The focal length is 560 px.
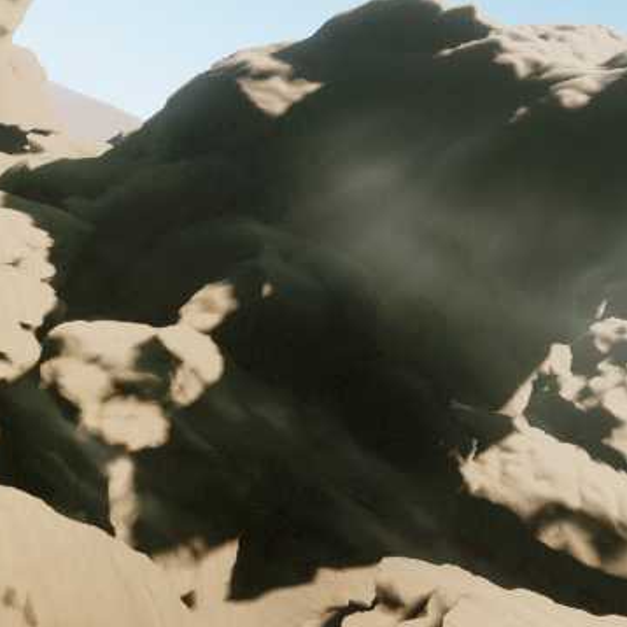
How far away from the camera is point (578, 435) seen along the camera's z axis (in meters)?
50.2

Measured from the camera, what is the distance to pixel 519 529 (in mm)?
37420

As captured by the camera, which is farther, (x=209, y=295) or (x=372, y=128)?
(x=372, y=128)

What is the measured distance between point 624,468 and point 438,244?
19.5 metres

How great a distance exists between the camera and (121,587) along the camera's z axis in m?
22.7

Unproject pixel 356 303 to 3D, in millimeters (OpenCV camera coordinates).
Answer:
(2641, -772, 38262)

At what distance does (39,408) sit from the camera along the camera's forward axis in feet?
96.8

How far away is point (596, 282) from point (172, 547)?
149 feet

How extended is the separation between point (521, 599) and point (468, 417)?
60.4ft

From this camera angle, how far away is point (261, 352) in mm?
33516

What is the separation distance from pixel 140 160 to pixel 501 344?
3602 cm

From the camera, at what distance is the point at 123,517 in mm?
25157

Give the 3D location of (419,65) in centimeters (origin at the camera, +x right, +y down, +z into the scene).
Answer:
(872, -2110, 4779)

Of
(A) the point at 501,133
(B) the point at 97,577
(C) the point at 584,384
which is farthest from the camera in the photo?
(C) the point at 584,384

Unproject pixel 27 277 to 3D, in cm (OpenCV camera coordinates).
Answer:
(-1884, -238, 3448)

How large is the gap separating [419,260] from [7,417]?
29.0 m

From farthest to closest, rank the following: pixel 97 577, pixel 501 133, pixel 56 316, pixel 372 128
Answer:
1. pixel 372 128
2. pixel 501 133
3. pixel 56 316
4. pixel 97 577

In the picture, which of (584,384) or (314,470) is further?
(584,384)

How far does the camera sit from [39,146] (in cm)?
6133

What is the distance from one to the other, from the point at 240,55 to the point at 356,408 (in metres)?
35.2

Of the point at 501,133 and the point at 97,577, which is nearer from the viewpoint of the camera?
the point at 97,577

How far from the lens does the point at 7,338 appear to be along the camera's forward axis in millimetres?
30062

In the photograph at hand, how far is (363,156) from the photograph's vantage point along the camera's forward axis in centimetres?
4542
